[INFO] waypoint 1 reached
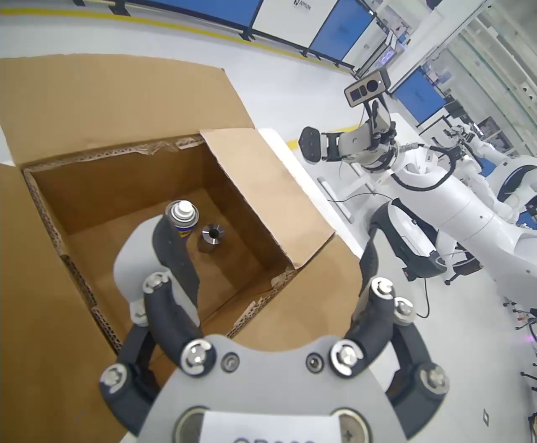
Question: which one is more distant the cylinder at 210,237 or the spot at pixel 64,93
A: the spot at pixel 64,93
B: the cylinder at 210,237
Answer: B

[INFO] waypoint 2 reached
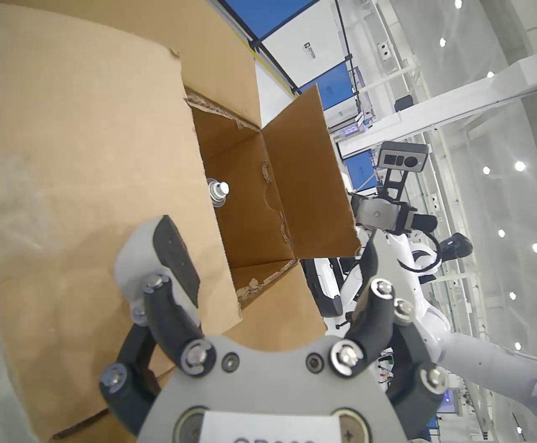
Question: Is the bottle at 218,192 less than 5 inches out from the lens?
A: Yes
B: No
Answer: B

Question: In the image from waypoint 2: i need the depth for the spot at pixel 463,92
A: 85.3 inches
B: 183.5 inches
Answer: B

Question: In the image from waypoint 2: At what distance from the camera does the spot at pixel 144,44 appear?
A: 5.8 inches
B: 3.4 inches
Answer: A

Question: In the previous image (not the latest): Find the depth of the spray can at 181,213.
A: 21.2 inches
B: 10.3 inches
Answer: B

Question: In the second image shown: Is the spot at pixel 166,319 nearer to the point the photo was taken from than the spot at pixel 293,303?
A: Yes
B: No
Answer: A

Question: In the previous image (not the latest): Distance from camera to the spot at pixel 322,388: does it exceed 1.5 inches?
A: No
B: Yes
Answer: B

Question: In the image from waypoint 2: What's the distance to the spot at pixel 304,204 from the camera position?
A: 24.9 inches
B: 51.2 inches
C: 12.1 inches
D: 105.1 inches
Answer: C

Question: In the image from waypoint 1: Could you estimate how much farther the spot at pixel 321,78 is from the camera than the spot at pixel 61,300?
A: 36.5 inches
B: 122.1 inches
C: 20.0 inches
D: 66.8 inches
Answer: B

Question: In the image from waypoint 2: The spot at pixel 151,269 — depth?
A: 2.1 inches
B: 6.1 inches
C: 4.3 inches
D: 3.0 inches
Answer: D

